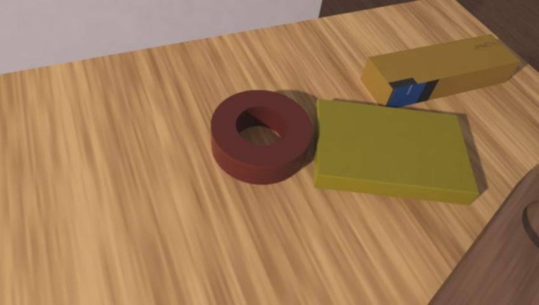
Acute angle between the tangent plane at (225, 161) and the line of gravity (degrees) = 0
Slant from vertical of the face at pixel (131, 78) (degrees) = 90
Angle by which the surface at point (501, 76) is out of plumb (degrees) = 0
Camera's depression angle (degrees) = 52
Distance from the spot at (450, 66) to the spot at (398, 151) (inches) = 3.7
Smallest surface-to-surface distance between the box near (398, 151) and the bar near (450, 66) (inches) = 0.4
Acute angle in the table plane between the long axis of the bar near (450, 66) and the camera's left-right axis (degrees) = 21
